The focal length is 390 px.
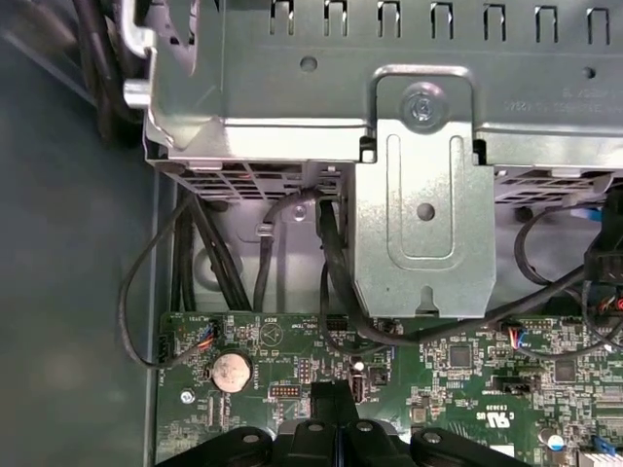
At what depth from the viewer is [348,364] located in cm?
20.7

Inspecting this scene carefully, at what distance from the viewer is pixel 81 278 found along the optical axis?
141mm

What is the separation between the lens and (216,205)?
0.737 ft

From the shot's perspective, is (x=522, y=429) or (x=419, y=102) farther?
(x=522, y=429)

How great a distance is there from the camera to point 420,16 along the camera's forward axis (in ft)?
0.445

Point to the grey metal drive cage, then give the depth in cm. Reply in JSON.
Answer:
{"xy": [423, 195], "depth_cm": 13.2}

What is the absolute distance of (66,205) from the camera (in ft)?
0.435

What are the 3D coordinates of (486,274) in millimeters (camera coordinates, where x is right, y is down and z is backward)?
(60, 13, -130)

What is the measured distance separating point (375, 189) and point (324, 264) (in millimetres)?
97

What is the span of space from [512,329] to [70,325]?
0.196m

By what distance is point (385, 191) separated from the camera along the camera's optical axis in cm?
13.2

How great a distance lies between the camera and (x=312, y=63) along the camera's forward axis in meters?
0.135

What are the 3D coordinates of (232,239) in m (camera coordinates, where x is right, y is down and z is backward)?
(-0.046, 0.001, -0.228)

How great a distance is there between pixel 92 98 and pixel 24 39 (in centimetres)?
2.5

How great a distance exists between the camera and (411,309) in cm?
12.9

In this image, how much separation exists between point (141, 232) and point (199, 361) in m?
0.075

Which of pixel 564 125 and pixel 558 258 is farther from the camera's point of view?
pixel 558 258

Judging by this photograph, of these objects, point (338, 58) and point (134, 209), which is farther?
point (134, 209)
